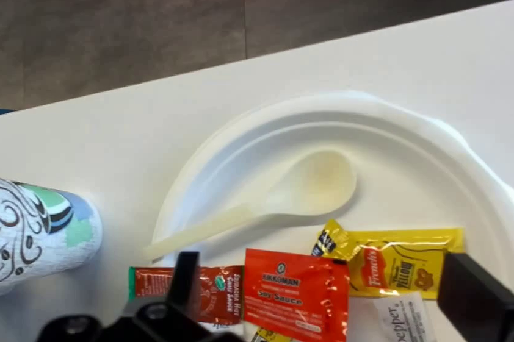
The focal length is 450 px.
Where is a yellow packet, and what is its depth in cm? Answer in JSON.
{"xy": [395, 267], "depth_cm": 24.2}
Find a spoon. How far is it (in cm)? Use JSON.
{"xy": [314, 188], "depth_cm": 26.2}
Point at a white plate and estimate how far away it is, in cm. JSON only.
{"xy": [428, 188], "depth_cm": 23.5}
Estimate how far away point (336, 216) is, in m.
0.260
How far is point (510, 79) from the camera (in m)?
0.222
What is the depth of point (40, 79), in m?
1.606
